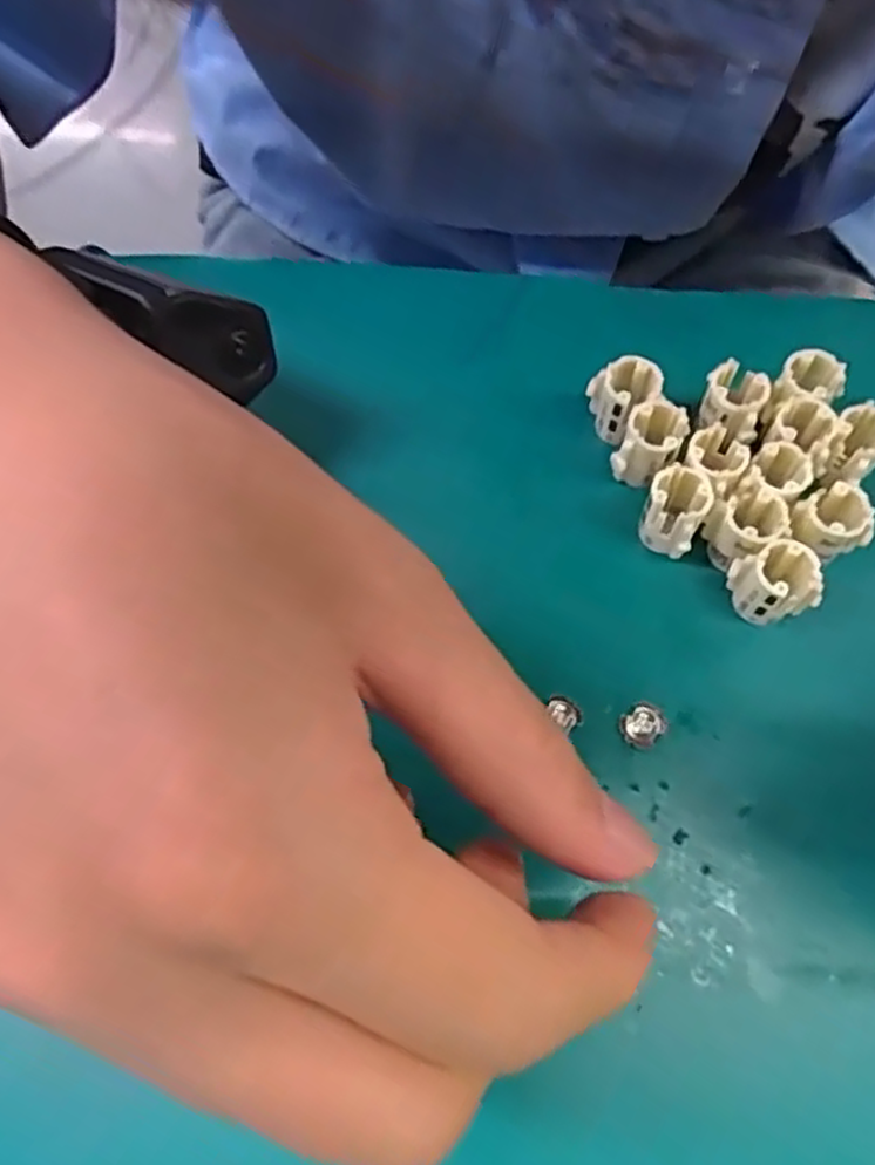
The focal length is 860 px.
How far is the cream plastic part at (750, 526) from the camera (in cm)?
21.2
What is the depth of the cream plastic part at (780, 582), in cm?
20.8
